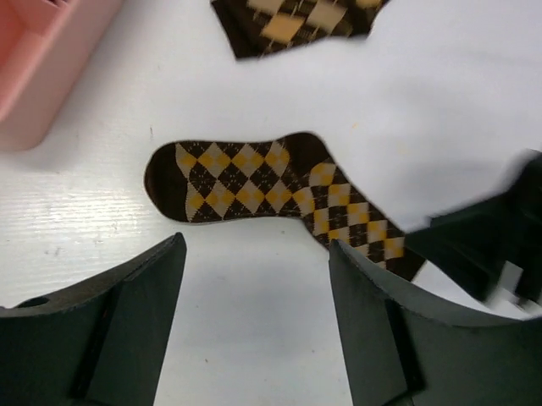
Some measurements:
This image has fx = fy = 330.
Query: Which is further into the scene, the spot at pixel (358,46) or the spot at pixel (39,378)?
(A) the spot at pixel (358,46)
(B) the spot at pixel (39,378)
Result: (A) the spot at pixel (358,46)
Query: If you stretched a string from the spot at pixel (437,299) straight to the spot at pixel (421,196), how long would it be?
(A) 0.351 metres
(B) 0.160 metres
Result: (A) 0.351 metres
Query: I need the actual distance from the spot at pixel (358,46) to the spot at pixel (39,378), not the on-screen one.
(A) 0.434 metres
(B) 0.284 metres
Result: (A) 0.434 metres
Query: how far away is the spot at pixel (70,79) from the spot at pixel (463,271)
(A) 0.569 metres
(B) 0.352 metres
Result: (B) 0.352 metres
